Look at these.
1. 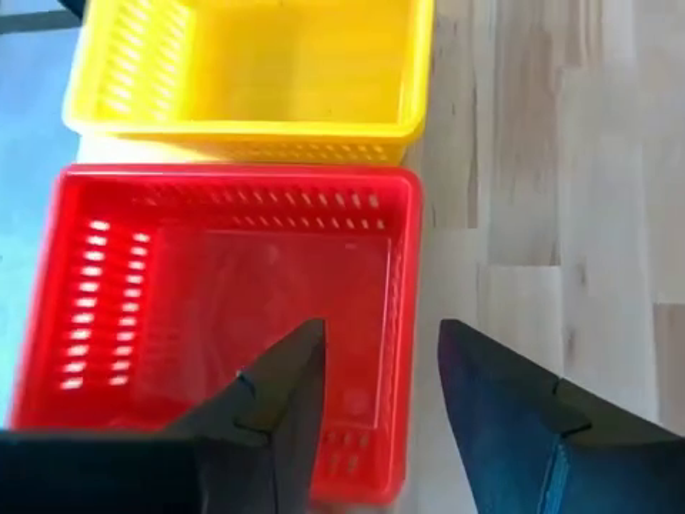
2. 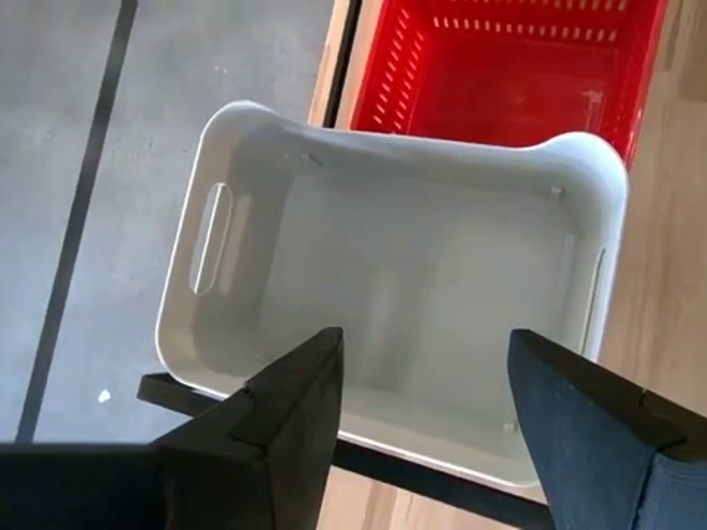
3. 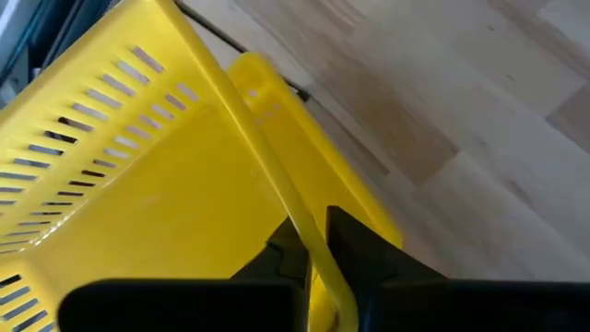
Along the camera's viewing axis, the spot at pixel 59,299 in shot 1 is 20.7 cm out.
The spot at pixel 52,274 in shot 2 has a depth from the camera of 168.3 cm.
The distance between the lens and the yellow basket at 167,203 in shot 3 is 18.1 cm.
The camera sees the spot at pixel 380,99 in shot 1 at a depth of 26.2 cm.
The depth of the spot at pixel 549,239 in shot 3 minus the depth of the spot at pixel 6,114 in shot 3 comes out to 6.1 cm.
